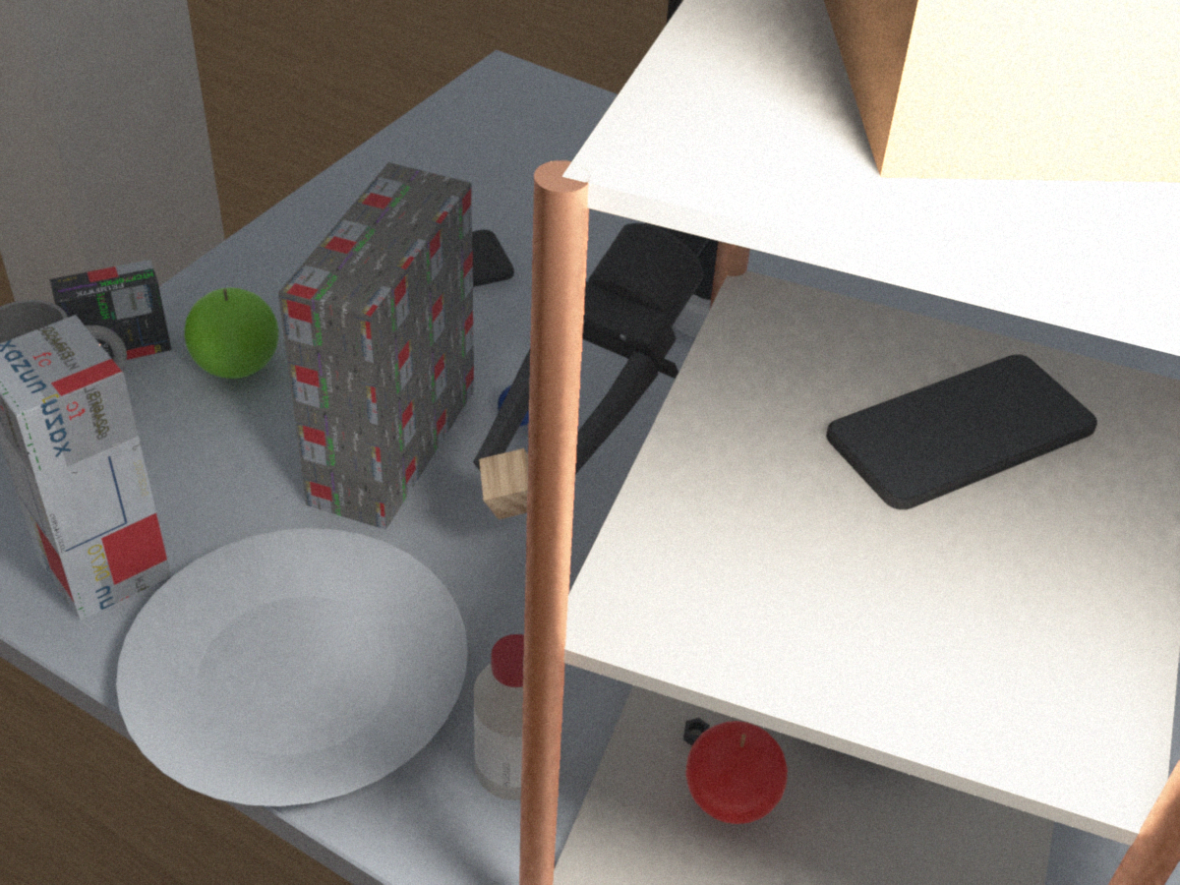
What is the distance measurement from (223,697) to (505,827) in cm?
21.2

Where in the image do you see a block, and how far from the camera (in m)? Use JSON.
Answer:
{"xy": [505, 483], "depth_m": 0.948}

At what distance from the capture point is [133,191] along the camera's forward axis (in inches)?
96.65

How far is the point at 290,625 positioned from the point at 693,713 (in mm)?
287

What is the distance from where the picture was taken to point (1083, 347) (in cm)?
128.5

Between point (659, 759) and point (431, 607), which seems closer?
point (659, 759)

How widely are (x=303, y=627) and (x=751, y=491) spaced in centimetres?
39.7

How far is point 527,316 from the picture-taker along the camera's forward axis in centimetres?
128.2

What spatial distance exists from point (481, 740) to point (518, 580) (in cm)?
18.1

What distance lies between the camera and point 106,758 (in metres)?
2.008

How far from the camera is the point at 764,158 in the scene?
519 mm

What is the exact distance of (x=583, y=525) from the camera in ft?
3.628

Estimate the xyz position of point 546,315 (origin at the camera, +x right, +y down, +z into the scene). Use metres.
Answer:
(-0.016, -0.047, 0.537)

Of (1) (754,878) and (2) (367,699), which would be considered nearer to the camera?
(1) (754,878)

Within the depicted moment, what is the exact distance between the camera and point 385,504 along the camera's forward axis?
42.42 inches

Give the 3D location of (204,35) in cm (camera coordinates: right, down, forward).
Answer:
(-90.5, -95.3, 342.7)

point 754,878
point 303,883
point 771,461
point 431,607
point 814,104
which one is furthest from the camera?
point 303,883

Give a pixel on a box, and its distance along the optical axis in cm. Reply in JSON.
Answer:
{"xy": [118, 306], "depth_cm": 117.8}

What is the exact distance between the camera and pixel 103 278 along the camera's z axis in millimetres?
1176
